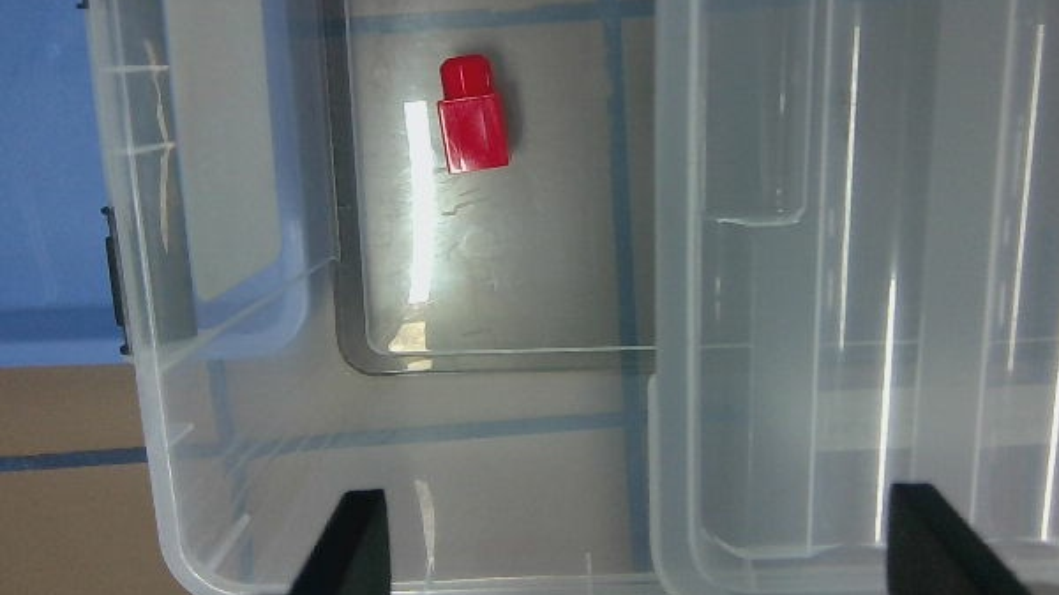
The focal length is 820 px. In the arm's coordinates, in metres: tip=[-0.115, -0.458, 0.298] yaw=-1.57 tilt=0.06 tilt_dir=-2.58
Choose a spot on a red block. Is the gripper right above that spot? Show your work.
Red block: pixel (472, 119)
Spot straight below the gripper: (579, 226)
Offset right in the picture ≈ -0.054 m
Offset up in the picture ≈ 0.063 m
Picture right, in the arm's axes = (cos(yaw), sin(yaw)) = (cos(-1.57), sin(-1.57)) = (0.001, -1.000)
Picture up, in the arm's axes = (-sin(yaw), cos(yaw)) = (1.000, 0.001)
Move = offset right × picture right + offset up × picture up = -0.054 × (0.001, -1.000) + 0.063 × (1.000, 0.001) = (0.063, 0.054) m
Goal = tip + move = (-0.115, -0.458) + (0.063, 0.054) = (-0.052, -0.404) m
Distance to move = √(0.063² + 0.054²) = 0.083 m
Lined up (within 0.02 m)? 0.083 ≥ 0.02, so no
